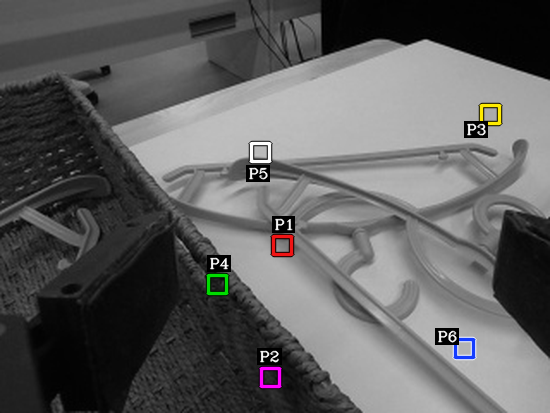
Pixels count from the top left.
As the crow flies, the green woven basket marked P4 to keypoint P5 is 280 mm.
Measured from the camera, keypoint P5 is 419 mm away.
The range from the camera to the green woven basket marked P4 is 155 mm.
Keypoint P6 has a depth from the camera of 241 mm.
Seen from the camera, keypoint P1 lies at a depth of 316 mm.
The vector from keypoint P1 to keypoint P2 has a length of 163 mm.
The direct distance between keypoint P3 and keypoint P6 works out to 351 mm.
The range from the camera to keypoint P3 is 470 mm.
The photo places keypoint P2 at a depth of 158 mm.
